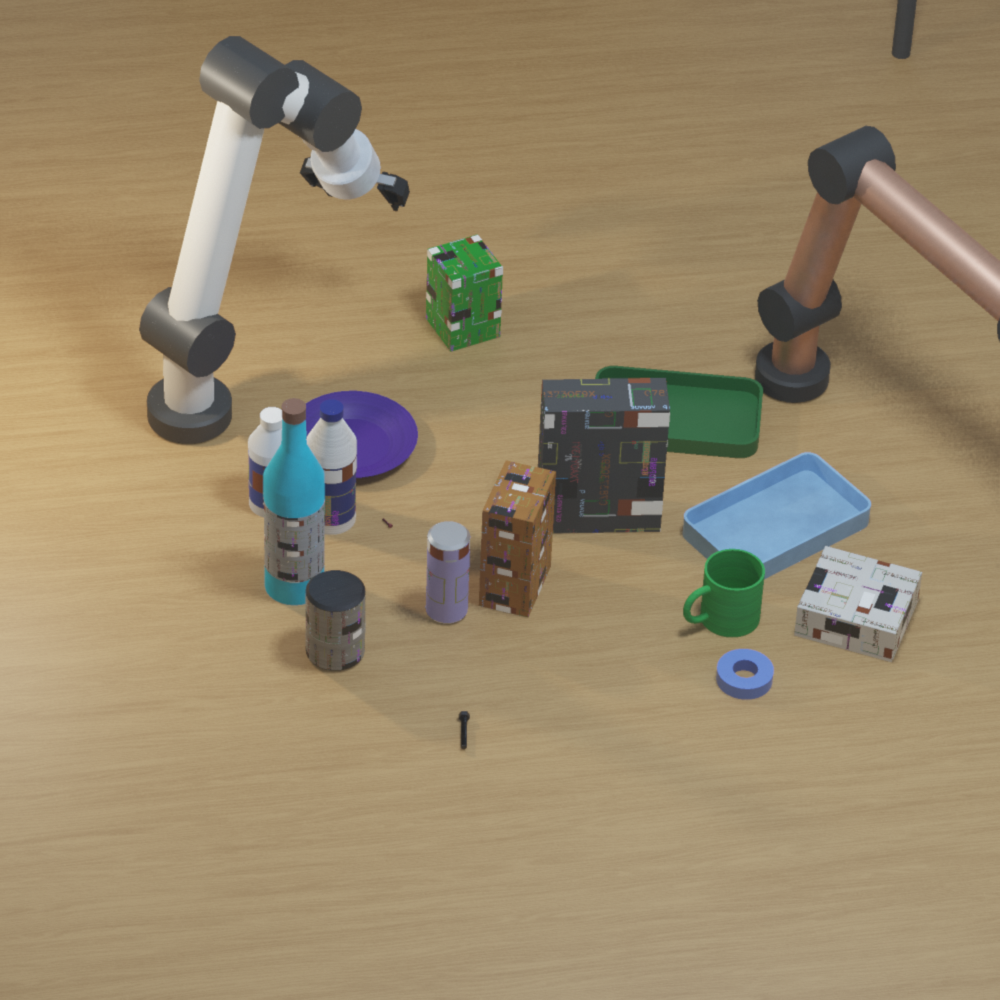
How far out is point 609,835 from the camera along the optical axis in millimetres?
4889

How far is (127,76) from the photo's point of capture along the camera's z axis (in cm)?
597.2

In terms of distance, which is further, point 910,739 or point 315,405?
point 315,405

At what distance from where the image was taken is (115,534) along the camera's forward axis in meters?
5.250

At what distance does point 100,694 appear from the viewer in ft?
16.525

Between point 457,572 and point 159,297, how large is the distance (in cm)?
57.0

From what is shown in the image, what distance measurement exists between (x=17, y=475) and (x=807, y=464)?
1034mm

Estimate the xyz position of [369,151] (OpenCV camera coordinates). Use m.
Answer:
(-0.170, -0.454, 5.330)

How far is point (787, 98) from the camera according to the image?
5982 mm

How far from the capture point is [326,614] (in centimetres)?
501.1

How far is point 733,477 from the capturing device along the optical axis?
5.367 m

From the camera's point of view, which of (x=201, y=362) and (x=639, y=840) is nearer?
(x=639, y=840)

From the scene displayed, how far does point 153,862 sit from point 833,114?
1.745 meters

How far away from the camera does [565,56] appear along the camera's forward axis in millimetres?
6042

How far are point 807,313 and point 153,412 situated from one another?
2.857 feet

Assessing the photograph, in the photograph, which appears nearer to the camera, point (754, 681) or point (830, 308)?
point (754, 681)

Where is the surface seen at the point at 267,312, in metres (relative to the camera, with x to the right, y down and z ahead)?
(-0.318, -0.256, 5.587)
